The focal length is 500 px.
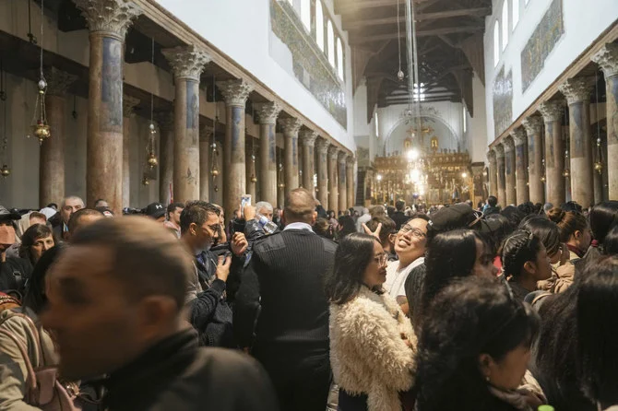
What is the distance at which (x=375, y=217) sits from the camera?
6391mm

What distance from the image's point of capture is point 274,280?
3248 mm

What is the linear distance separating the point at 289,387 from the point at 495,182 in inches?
1182

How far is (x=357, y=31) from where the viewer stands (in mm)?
31906

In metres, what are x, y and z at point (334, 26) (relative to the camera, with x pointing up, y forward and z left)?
(9.97, 27.61, -1.41)

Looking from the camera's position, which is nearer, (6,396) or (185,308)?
(185,308)

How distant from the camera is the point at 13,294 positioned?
3.30m

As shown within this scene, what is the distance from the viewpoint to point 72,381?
1.13 m

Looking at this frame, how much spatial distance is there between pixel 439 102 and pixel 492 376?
48658 mm

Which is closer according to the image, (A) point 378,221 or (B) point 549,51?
(A) point 378,221

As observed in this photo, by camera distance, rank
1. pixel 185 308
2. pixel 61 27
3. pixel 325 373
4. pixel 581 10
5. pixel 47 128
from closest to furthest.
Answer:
pixel 185 308, pixel 325 373, pixel 47 128, pixel 61 27, pixel 581 10

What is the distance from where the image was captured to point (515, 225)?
20.9 feet

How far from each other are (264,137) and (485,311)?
1601cm

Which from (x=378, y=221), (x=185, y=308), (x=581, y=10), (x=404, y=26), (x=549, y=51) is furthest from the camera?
(x=404, y=26)

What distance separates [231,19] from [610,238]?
471 inches

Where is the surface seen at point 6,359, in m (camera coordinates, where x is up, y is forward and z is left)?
(-0.61, 1.97, 1.20)

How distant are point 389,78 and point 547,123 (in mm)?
23299

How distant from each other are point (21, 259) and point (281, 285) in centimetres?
231

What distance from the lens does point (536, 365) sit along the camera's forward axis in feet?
6.42

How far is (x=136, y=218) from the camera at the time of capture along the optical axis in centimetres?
123

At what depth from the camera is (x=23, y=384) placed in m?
1.98

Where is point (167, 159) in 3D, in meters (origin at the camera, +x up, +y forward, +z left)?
(1.51, 16.48, 4.70)
